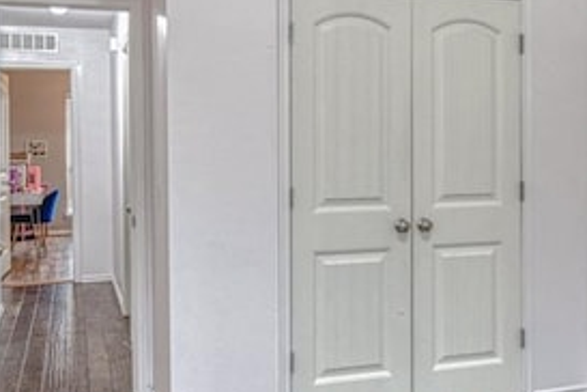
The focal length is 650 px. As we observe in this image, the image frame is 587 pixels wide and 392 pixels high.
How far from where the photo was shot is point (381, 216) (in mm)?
3247

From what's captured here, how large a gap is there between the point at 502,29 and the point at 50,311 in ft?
13.5

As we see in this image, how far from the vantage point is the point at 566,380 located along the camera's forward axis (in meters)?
3.69

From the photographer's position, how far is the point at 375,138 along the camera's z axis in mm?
3205

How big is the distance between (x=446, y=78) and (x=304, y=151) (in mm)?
861

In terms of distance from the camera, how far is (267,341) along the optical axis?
3.09m

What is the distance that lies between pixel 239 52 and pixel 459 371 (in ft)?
6.49

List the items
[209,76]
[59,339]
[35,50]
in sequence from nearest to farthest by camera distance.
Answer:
[209,76], [59,339], [35,50]

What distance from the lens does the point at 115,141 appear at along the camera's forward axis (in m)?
5.62

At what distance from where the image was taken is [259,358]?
3.08 m

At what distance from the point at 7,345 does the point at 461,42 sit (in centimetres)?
353

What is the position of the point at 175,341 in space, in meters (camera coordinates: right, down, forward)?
(-0.53, 0.63, 2.94)

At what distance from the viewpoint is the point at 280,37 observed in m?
2.96

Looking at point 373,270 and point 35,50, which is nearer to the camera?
point 373,270

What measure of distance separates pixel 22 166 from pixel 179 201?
715 cm

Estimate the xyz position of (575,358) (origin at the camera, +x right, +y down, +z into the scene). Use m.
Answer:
(1.52, 0.86, 3.70)

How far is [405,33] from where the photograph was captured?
320 cm

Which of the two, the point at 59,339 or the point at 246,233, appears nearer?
the point at 246,233

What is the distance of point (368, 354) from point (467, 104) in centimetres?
136

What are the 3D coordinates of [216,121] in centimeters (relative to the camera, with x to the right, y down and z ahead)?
(-36, -35, 291)

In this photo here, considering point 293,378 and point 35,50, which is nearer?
point 293,378

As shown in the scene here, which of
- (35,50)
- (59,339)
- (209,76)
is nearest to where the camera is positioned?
(209,76)

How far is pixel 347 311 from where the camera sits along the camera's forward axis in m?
3.24
